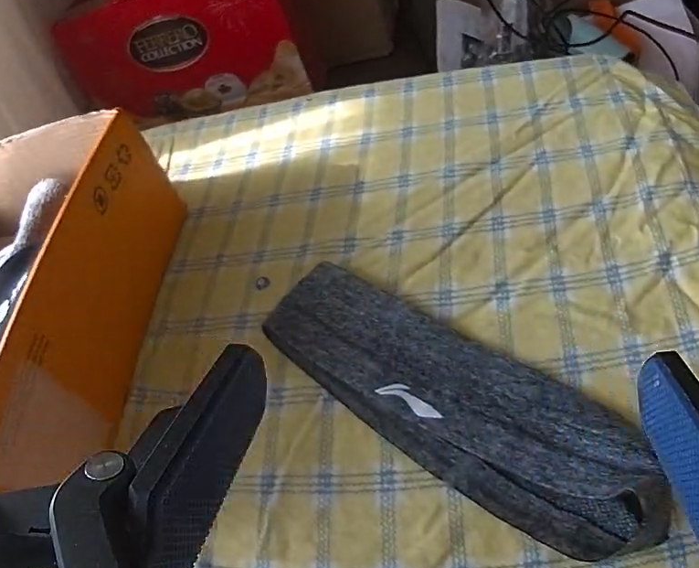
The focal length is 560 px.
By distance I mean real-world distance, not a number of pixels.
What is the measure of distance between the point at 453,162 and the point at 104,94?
58.1cm

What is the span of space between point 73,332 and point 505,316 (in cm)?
22.6

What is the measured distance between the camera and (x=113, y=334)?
1.007ft

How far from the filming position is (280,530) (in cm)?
24.3

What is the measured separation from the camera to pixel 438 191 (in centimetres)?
33.3

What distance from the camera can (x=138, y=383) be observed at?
316mm

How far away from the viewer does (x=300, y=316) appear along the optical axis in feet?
0.97

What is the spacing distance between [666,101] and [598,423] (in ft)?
0.78

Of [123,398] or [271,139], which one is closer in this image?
[123,398]

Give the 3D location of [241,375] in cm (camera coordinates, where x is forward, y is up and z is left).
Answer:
(10.5, -1.8, 2.1)

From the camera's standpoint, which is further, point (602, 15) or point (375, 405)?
point (602, 15)

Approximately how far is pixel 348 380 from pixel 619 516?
0.14 meters

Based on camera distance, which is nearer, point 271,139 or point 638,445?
point 638,445

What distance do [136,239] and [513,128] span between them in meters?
0.25

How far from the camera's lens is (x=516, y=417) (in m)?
0.24

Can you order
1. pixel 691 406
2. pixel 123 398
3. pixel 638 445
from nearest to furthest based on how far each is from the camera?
pixel 691 406 → pixel 638 445 → pixel 123 398

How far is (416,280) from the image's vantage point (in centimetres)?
29.9

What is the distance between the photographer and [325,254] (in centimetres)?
33.0

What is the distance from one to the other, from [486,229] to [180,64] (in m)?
0.53

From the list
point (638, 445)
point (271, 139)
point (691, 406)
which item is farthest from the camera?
point (271, 139)

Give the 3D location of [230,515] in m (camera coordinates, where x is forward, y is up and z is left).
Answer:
(0.253, -0.112, 0.061)

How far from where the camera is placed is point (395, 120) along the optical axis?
383 mm

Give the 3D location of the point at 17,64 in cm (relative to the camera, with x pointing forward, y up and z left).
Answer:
(52.3, 22.4, 38.9)
